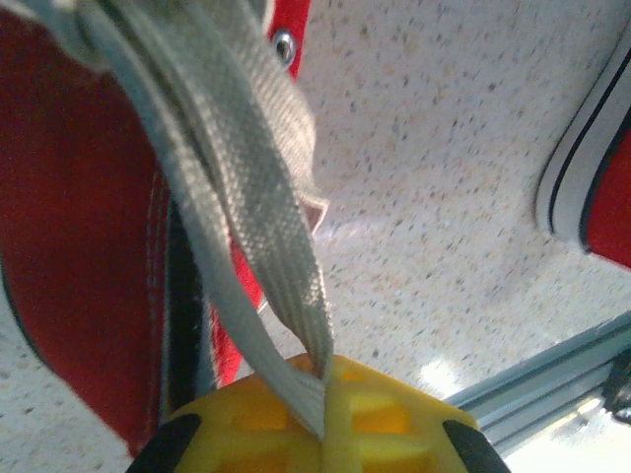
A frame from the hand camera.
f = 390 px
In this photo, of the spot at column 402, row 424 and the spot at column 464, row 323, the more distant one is the spot at column 464, row 323.
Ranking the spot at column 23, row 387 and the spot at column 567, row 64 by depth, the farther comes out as the spot at column 567, row 64.
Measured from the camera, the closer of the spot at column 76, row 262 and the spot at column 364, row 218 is the spot at column 76, row 262.
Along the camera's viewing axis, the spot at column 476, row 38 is 0.152 m out.
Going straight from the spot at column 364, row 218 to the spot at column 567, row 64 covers 0.123 m.
